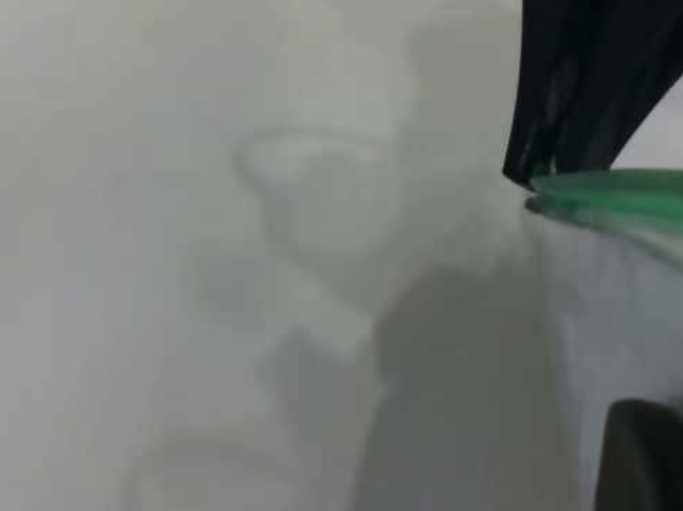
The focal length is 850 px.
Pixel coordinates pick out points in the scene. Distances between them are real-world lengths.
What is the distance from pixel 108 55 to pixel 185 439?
0.698 feet

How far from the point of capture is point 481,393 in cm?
34.5

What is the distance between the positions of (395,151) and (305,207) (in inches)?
2.26

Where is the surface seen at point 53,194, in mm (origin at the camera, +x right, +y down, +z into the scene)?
(-126, -27, 380)

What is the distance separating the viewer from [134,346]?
1.121 feet

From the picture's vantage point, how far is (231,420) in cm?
32.7

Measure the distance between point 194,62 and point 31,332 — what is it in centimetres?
17.0

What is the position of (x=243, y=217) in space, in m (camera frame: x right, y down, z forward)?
(-0.044, -0.017, 0.385)

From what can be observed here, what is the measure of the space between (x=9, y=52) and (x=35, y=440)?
209mm

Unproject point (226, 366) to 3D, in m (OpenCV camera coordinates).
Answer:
(-0.046, 0.044, 0.341)

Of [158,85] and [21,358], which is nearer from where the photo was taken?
[21,358]

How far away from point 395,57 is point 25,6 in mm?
192

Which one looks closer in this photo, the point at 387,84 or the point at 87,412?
the point at 87,412

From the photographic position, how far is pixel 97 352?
0.338 metres

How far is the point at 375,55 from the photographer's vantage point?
17.73 inches

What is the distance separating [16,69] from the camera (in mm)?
422

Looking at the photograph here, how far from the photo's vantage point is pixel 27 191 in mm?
379

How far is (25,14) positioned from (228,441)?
25.8cm

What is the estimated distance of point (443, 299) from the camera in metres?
0.371

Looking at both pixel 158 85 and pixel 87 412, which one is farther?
pixel 158 85

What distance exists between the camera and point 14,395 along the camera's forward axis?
1.060 feet
